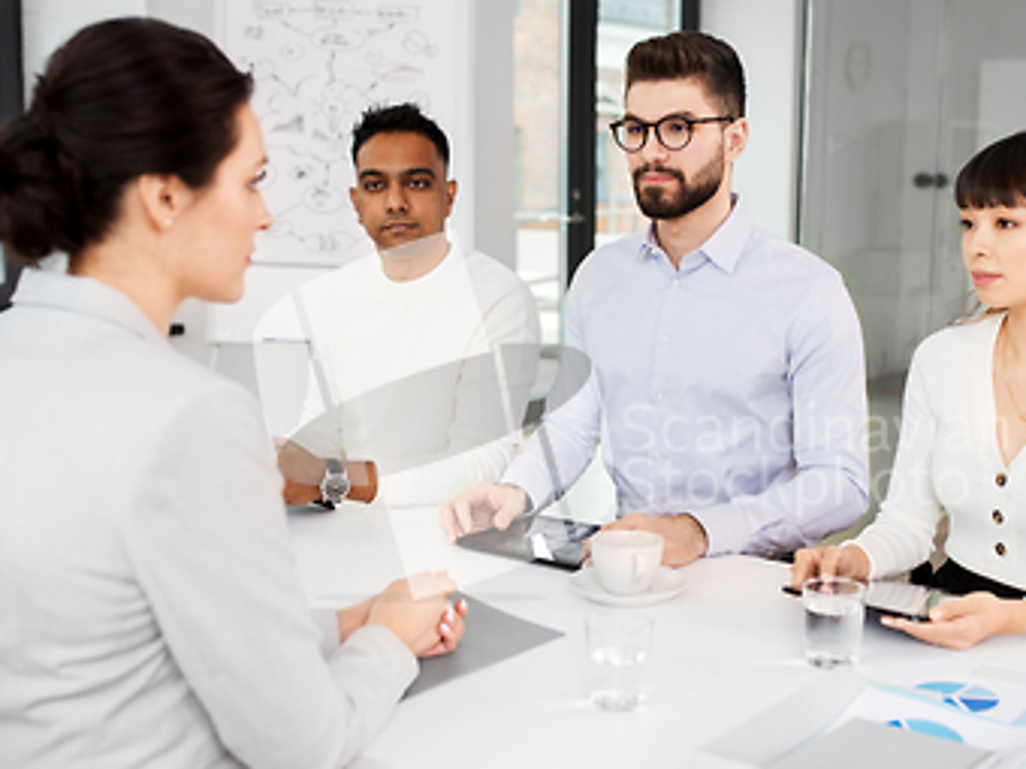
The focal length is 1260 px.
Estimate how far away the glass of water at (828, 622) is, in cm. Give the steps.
Endpoints: (832, 578), (832, 667)
Real span ≈ 10.0 cm
Apparent span = 667 − 578 = 89 px
Distance = focal length × real span / apparent span = 1260 × 10.0 / 89 = 141.6 cm
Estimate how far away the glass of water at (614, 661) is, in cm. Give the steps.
Endpoints: (619, 612), (619, 711)
Real span ≈ 10.4 cm
Apparent span = 711 − 612 = 99 px
Distance = focal length × real span / apparent span = 1260 × 10.4 / 99 = 132.4 cm
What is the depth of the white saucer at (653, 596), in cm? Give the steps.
Endpoints: (573, 587), (684, 588)
Real span ≈ 14.8 cm
Apparent span = √((684 − 573)² + (588 − 587)²) = 111 px
Distance = focal length × real span / apparent span = 1260 × 14.8 / 111 = 168.0 cm
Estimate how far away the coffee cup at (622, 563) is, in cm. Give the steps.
Endpoints: (591, 562), (661, 562)
Real span ≈ 9.1 cm
Apparent span = 661 − 591 = 70 px
Distance = focal length × real span / apparent span = 1260 × 9.1 / 70 = 163.8 cm
